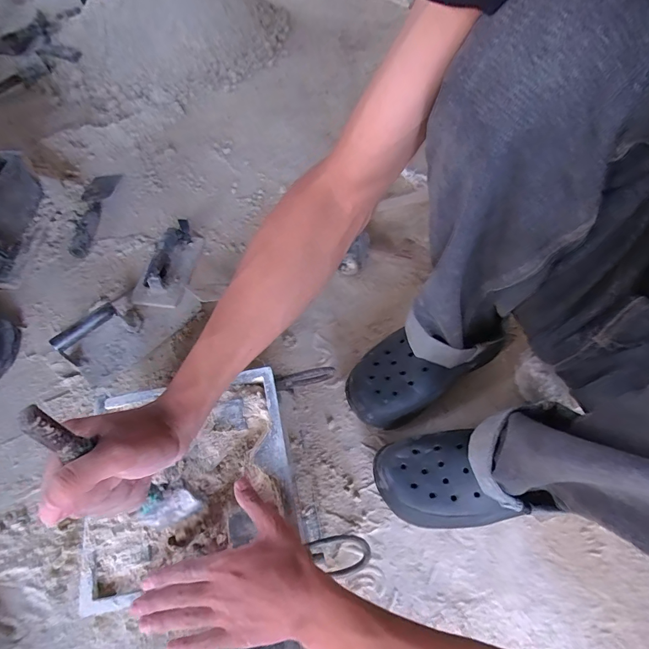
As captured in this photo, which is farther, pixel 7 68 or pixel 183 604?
pixel 7 68

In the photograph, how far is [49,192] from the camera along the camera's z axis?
2.525 feet

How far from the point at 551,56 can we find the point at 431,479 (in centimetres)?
42.6

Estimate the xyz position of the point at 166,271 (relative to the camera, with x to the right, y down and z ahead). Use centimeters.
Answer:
(-30.1, -9.8, 69.5)

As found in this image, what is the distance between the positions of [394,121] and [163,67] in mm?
1101

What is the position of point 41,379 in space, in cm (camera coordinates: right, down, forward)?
(-47.4, 9.3, 59.7)

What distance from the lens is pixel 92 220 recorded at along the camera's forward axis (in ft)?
2.477

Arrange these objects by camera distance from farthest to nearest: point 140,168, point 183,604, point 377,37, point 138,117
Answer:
point 377,37, point 138,117, point 140,168, point 183,604

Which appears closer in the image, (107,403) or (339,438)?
(107,403)

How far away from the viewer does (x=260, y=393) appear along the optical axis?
461mm

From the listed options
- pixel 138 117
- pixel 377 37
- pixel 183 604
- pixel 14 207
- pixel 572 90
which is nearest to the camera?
pixel 572 90

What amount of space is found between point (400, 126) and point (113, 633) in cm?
63.5

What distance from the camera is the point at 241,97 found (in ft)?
3.501

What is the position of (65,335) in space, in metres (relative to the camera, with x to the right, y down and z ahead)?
(-0.401, 0.018, 0.556)

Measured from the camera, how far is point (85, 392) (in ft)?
1.923

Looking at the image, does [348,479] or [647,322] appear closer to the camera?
[647,322]

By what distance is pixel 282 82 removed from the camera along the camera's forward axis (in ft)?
3.643

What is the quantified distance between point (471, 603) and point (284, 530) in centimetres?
27.8

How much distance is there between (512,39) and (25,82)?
135.3 centimetres

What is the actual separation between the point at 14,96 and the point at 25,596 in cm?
122.3

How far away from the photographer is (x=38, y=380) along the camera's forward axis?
0.595m

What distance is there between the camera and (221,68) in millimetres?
1110

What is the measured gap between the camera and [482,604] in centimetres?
44.9
